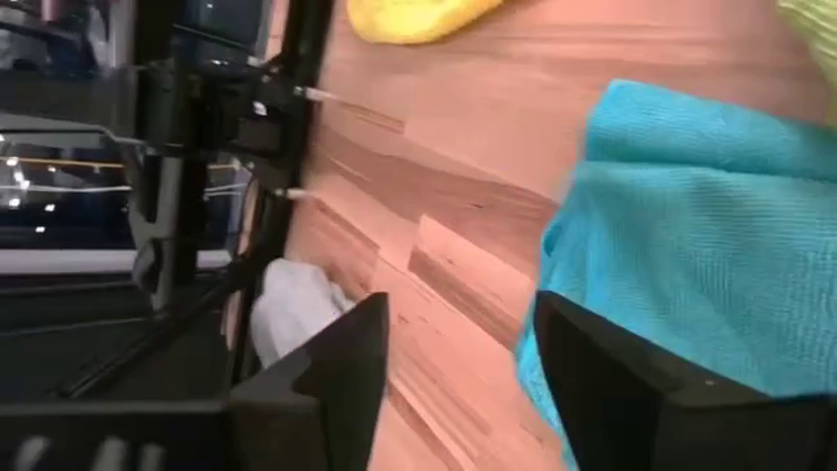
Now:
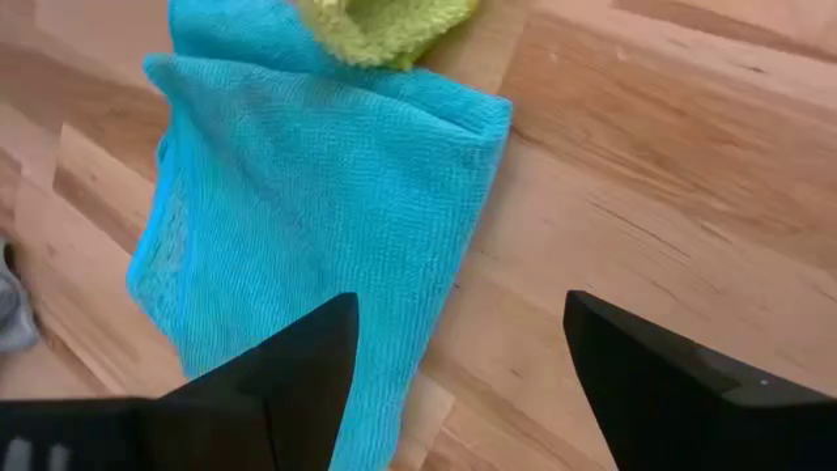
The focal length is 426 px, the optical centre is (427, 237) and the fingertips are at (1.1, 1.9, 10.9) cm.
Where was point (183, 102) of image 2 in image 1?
[602, 205]
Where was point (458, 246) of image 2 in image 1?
out of view
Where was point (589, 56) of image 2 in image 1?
out of view
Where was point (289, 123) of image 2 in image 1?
[777, 229]
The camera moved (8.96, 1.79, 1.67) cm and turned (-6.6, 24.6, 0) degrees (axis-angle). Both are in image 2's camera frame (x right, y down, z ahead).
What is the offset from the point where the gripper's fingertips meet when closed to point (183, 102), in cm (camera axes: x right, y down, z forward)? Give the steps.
Match in image 1: (602, 205)
Lens distortion: small
With the camera's turn undone = (602, 205) rotated by (6.6, -24.6, 0) degrees = (411, 159)
Shift in x = 411 - 183 = 228 px
Pixels from centre = 411 - 427 = -16 px
Depth = (focal length * move right - pixels from centre * move ahead) / shift = (426 * 8.96 - (-16) * 1.67) / 228 = (3816.96 - (-26.72)) / 228 = 3843.68 / 228 = 16.9 cm
Right of the camera = (x - centre x) * depth / focal length = (183 - 427) * 16.9 / 426 = -9.7 cm
Down from the camera = (y - centre y) * depth / focal length = (102 - 237) * 16.9 / 426 = -5.4 cm
Offset = (right, down, depth) - fingertips = (-9.7, -5.4, 16.9) - (1.1, 1.9, 10.9) = (-10.8, -7.3, 6.0) cm
Would closing now pinch that exact spot? no
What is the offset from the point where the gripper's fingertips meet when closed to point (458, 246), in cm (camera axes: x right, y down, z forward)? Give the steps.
Match in image 1: out of view, so can't triangulate
Estimated depth ≈ 12.9 cm
Right of the camera = (x - centre x) * depth / focal length = (458 - 427) * 12.9 / 426 = 0.9 cm
Down from the camera = (y - centre y) * depth / focal length = (246 - 237) * 12.9 / 426 = 0.3 cm
Offset = (right, down, depth) - fingertips = (0.9, 0.3, 12.9) - (1.1, 1.9, 10.9) = (-0.2, -1.6, 2.0) cm
Would closing now pinch that exact spot? no
